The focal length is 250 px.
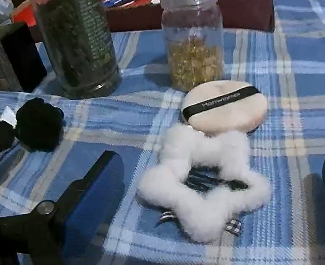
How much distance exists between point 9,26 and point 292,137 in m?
0.279

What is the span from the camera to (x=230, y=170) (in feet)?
0.397

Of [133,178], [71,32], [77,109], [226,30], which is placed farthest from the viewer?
[226,30]

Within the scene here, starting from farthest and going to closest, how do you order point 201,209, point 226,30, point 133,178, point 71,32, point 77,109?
point 226,30, point 77,109, point 71,32, point 133,178, point 201,209

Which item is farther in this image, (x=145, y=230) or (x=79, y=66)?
(x=79, y=66)

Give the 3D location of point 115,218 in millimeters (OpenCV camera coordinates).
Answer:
(-26, 45, 126)

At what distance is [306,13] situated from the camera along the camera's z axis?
0.252m

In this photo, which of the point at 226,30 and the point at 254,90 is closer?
the point at 254,90

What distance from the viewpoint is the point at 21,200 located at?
14.4 cm

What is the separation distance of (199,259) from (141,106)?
0.378ft

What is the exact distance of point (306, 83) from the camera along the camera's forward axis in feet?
0.528

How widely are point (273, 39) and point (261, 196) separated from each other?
0.171m

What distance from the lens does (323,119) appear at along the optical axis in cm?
13.6

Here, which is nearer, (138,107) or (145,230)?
(145,230)

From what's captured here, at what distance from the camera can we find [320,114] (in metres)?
0.140

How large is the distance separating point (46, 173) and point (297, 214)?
0.496 ft

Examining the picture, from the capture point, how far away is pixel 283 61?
185mm

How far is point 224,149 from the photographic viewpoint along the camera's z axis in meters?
0.126

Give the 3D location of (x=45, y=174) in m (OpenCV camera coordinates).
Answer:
(-0.081, 0.031, 0.158)

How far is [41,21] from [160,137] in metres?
0.122

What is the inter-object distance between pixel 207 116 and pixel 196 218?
0.209 feet

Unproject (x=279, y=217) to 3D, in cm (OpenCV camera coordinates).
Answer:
(5.2, 4.2, 10.5)

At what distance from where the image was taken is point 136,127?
172 mm
